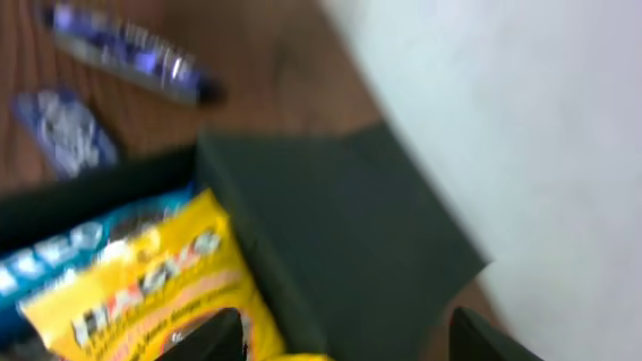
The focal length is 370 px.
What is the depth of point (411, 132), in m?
0.444
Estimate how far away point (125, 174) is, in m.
0.226
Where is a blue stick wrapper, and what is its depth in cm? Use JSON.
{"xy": [75, 142], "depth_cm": 26.6}
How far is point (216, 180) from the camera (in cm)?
24.1
